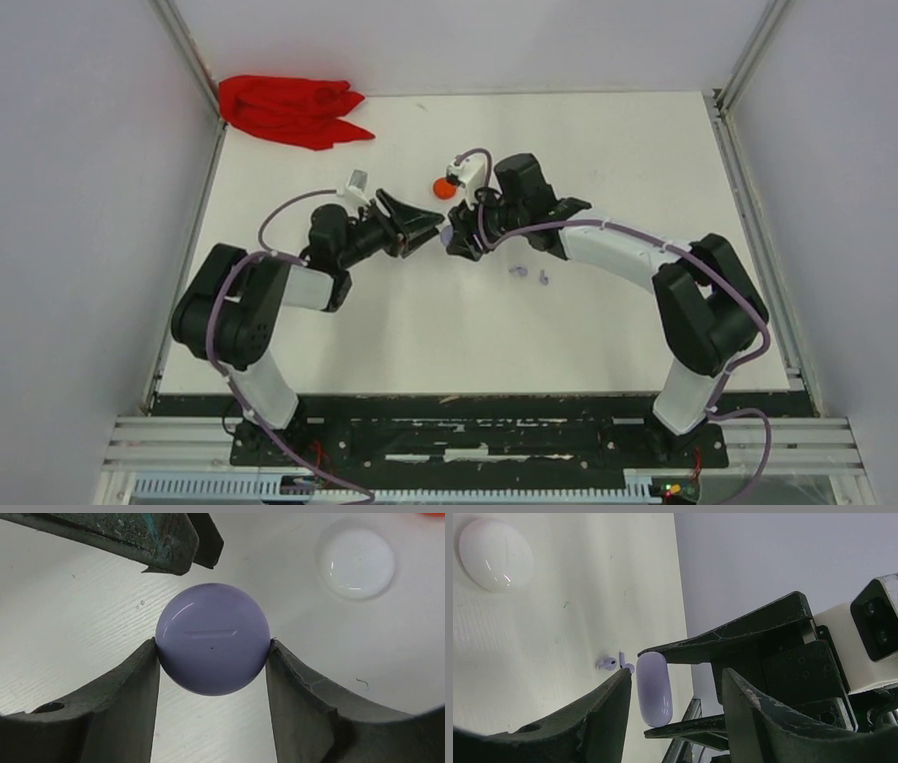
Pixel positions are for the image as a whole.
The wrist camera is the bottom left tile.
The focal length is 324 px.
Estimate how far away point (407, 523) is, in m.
0.231
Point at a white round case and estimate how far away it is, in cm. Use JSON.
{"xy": [356, 563], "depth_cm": 21.6}
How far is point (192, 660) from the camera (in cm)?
13.1
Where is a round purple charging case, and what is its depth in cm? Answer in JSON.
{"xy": [214, 638], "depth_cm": 12.9}
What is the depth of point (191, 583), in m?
0.255
